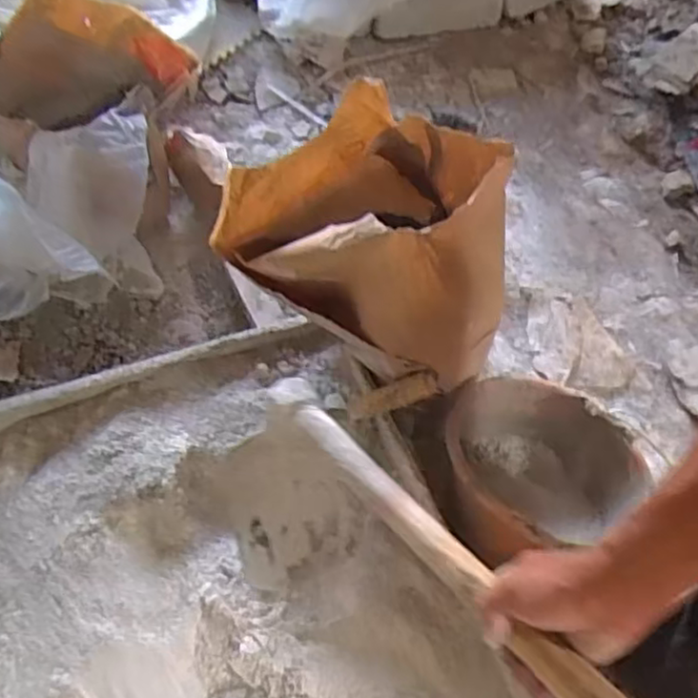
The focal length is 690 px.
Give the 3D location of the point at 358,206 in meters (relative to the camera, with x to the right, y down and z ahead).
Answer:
(0.012, -0.187, 0.914)

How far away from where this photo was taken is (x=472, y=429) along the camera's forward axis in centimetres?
105.2

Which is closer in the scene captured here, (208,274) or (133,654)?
(133,654)

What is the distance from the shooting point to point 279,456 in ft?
2.595

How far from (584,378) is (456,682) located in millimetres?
585

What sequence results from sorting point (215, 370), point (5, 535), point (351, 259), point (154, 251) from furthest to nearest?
1. point (154, 251)
2. point (215, 370)
3. point (5, 535)
4. point (351, 259)

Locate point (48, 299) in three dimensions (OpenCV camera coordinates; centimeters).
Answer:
(-48.4, -7.9, 112.7)

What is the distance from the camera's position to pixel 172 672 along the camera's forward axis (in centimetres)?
83.9

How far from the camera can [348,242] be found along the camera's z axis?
763 millimetres

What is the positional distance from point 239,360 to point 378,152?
1.199ft

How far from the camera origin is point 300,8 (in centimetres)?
152.1

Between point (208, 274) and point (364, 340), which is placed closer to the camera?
point (364, 340)

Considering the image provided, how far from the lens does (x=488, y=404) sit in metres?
1.015

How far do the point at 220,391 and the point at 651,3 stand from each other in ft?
5.270

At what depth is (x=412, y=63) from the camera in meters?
1.606

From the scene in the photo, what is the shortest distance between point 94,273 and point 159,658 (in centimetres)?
58.6

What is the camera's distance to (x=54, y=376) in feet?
3.556

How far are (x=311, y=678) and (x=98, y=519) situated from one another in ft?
1.100

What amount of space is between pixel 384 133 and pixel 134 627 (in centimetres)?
68.9

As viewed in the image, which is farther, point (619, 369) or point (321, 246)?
point (619, 369)

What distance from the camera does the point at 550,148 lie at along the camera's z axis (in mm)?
1538

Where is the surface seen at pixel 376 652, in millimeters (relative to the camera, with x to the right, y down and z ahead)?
(34, 377, 859)

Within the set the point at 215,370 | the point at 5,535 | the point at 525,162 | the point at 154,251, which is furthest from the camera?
the point at 525,162
